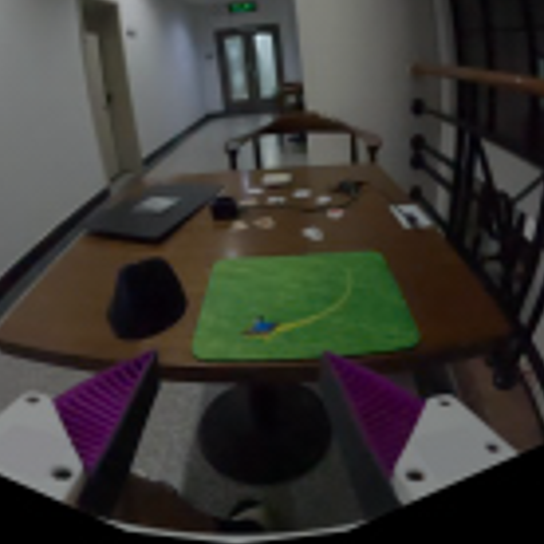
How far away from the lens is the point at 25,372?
1.109 meters

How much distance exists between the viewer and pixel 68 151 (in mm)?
2102

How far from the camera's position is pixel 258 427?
906 mm

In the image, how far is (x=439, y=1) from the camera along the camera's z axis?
120.45 inches

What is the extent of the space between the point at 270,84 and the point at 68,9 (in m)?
4.302

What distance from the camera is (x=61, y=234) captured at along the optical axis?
211.4 cm

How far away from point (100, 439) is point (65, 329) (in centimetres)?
36.6

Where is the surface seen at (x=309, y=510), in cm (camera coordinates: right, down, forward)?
(11.4, 62.2, 72.5)

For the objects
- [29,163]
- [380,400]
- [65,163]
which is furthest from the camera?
[65,163]

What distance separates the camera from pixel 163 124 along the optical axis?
3.828 meters

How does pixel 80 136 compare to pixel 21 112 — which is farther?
pixel 80 136

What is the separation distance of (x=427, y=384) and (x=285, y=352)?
2.993 feet

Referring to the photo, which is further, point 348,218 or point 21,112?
point 21,112

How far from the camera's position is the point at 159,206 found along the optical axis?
0.679 metres

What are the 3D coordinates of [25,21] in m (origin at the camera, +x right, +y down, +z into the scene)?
(-1.529, -1.541, 1.286)

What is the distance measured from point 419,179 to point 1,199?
2.258 metres

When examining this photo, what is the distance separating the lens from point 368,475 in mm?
87

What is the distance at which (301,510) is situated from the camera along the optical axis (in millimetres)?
726

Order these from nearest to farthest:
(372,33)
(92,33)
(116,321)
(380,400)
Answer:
(380,400) → (116,321) → (372,33) → (92,33)

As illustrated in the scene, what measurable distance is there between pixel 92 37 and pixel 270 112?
3.820m

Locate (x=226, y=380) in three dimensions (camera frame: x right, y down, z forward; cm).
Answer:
(-4.5, 11.4, 34.6)

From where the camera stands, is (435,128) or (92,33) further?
(92,33)

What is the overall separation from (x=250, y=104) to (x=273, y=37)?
4.349 feet
